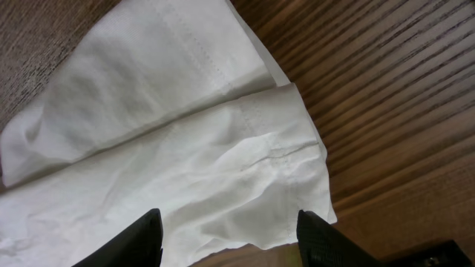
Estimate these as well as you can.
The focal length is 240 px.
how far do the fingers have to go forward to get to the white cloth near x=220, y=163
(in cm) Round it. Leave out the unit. 6
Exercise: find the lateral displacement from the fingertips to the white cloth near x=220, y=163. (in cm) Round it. 1 left
